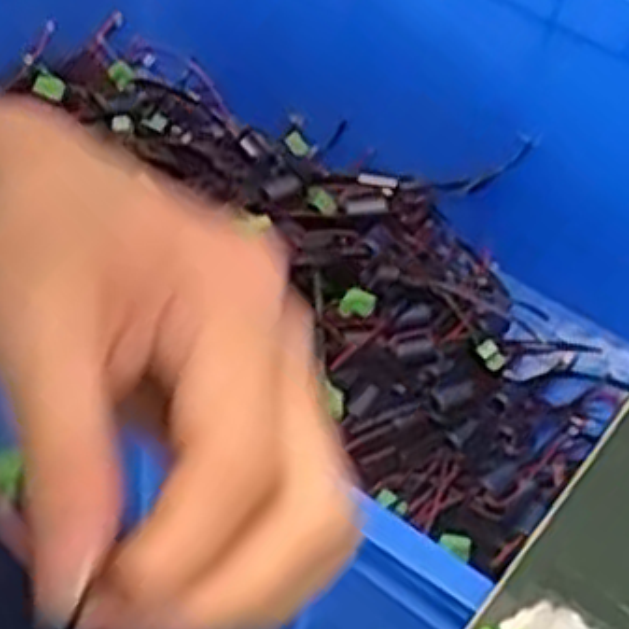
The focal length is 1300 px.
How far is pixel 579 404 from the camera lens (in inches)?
33.67

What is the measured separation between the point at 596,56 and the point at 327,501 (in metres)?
0.55

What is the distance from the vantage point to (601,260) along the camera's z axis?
85.0 cm

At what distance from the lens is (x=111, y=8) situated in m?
0.94

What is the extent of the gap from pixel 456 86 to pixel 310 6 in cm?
11.3

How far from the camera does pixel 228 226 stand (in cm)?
29.8

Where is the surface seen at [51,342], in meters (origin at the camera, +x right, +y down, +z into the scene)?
(-0.061, 0.006, 0.297)

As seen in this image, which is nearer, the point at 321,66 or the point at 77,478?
the point at 77,478

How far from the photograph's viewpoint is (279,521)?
10.98 inches

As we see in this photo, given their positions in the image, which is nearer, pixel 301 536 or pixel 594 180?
pixel 301 536

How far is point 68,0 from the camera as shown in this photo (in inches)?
35.92

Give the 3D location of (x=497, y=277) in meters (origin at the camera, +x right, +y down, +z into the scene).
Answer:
(0.121, -0.024, 0.882)

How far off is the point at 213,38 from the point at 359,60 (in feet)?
0.37

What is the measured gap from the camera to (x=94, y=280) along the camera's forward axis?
0.30 meters

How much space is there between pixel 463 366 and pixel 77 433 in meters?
0.54

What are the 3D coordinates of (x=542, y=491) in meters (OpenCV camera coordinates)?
(0.134, 0.105, 0.775)

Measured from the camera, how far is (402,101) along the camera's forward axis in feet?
2.84

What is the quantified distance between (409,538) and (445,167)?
41.2 cm

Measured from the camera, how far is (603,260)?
85.0 cm

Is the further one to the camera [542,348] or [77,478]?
[542,348]

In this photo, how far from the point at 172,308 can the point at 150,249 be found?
15 mm
